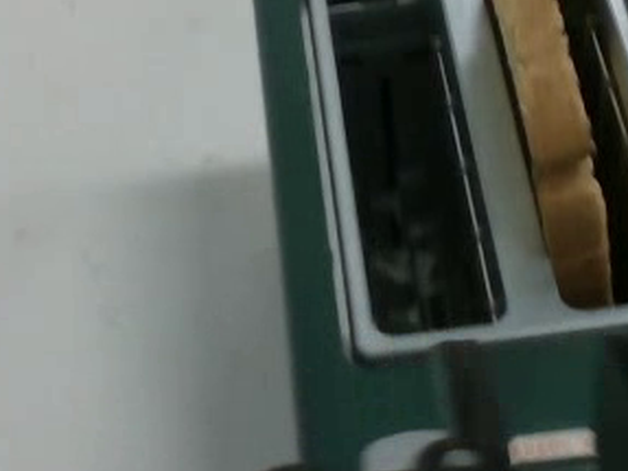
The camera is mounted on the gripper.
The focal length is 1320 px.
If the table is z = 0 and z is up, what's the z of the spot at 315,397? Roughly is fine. 0.16 m
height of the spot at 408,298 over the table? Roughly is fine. 0.08 m
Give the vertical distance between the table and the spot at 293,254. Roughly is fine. 0.16 m
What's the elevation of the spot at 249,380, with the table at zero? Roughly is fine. 0.00 m
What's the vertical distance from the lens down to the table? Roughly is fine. 0.44 m
